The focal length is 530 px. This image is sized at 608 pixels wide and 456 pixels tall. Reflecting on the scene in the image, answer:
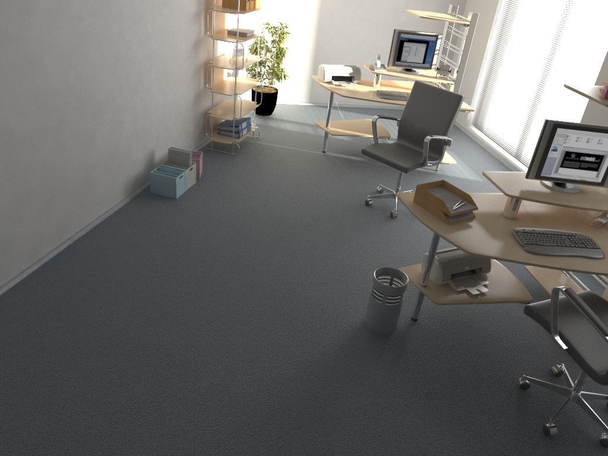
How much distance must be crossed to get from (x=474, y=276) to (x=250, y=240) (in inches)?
65.3

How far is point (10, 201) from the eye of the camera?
3146 mm

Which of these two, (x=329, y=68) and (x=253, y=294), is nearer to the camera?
(x=253, y=294)

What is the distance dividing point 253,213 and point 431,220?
1792 millimetres

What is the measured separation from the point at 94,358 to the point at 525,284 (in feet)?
9.83

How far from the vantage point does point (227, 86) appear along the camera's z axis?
535cm

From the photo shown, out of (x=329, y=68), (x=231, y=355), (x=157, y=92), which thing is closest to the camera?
(x=231, y=355)

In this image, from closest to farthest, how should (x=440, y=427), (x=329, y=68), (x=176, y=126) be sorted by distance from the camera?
1. (x=440, y=427)
2. (x=176, y=126)
3. (x=329, y=68)

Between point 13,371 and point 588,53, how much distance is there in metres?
5.21

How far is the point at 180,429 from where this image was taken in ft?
8.24

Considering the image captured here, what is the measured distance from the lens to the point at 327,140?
5689mm

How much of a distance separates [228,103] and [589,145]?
3.70 metres

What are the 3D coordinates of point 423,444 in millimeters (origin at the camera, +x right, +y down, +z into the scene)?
(588, 1063, 2586)

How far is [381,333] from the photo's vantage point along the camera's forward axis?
325 centimetres

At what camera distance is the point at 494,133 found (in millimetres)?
6398

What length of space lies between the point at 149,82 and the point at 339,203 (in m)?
1.91

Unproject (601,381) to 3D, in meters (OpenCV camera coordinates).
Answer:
(1.36, 0.70, 2.41)

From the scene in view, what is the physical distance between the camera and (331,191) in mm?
4943

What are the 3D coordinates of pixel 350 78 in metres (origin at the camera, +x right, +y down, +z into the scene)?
(0.50, -1.59, 5.60)

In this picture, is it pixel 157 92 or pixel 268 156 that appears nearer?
pixel 157 92

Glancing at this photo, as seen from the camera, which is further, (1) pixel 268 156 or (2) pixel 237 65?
(1) pixel 268 156

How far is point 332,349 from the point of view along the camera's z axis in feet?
10.2

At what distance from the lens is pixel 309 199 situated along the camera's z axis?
475cm
